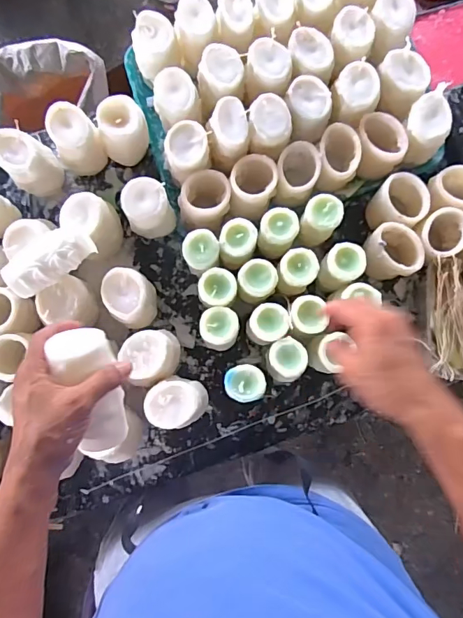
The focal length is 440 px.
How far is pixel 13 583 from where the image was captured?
1.111ft

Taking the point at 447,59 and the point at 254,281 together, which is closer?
the point at 254,281

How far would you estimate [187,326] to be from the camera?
2.214ft

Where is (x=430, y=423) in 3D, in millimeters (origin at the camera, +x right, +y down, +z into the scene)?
(173, 100, 390)

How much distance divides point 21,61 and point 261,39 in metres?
0.549

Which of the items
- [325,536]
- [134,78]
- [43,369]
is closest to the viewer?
[325,536]

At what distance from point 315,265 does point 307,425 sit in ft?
0.796

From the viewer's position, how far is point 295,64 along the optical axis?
62.2cm

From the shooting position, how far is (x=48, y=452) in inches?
14.55

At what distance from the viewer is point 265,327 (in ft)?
1.889

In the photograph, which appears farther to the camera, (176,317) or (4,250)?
(176,317)

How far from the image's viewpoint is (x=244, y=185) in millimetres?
646

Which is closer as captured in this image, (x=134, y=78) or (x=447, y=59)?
(x=134, y=78)

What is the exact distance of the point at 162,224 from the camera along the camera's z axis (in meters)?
0.607

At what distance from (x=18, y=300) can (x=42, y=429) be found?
0.253m

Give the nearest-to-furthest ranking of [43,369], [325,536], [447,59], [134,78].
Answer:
[325,536] < [43,369] < [134,78] < [447,59]

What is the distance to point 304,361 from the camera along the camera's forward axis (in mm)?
569

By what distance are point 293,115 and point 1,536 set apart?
1.945 ft

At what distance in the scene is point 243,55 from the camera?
2.044 feet

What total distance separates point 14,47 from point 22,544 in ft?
3.021

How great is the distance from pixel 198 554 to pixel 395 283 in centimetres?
51.1

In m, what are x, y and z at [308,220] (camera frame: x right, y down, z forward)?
(0.104, -0.121, 0.599)

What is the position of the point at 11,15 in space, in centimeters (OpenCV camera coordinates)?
(-75.4, -100.6, 147.8)
